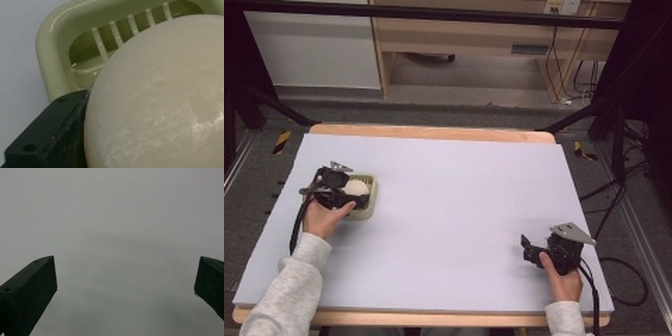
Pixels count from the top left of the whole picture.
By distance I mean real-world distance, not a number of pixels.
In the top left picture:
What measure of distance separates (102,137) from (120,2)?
0.270ft

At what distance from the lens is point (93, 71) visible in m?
0.15

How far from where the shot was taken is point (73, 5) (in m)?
0.14

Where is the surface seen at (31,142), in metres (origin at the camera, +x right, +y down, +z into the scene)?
(-0.017, 0.013, 0.073)

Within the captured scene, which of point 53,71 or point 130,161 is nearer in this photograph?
point 130,161

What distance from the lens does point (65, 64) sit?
0.14 m

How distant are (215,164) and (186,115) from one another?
12 millimetres

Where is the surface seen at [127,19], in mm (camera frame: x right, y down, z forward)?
(8, -30, 150)

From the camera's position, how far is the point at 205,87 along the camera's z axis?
7.1cm

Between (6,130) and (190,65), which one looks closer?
(190,65)

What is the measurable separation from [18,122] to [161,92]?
10.4cm

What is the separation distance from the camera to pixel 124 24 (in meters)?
0.15

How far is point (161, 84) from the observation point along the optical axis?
7.5 cm

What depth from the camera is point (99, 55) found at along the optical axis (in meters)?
0.15

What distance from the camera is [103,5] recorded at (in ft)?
0.47

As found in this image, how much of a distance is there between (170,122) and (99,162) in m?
0.02

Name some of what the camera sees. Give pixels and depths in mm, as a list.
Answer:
- white ball [207, 136]: 68 mm
- slotted green basket [99, 31]: 150 mm

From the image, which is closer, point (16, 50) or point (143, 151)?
point (143, 151)
